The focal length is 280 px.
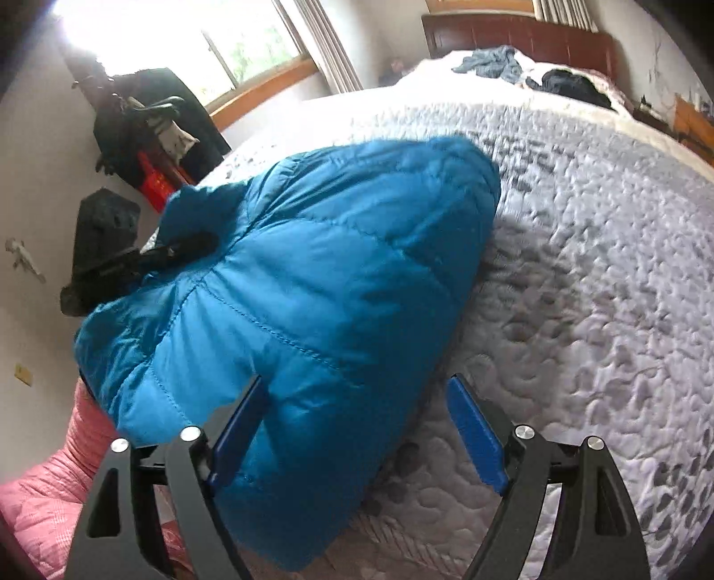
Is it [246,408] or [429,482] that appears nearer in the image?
[246,408]

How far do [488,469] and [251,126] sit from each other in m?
2.007

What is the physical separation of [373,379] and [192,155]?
142.2cm

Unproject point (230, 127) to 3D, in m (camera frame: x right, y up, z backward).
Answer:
(-0.798, 1.125, -1.355)

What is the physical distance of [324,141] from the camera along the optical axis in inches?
19.35

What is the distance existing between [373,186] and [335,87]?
221.7cm

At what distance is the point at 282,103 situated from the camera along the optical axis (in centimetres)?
154.1

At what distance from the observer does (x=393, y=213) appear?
0.480 ft

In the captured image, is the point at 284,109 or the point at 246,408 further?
the point at 284,109

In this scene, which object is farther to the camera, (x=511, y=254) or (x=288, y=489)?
(x=511, y=254)

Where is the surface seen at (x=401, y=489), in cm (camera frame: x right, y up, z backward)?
(3.1, -12.9, -15.7)

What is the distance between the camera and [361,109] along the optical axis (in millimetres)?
553

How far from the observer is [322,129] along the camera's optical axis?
542mm

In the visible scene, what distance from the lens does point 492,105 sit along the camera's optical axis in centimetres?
38.3

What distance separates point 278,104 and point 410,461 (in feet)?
6.979

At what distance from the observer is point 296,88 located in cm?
155.5

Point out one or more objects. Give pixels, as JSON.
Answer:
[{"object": "blue jacket", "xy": [313, 286]}, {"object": "bed cover", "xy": [603, 277]}]

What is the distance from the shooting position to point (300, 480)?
3.98 inches
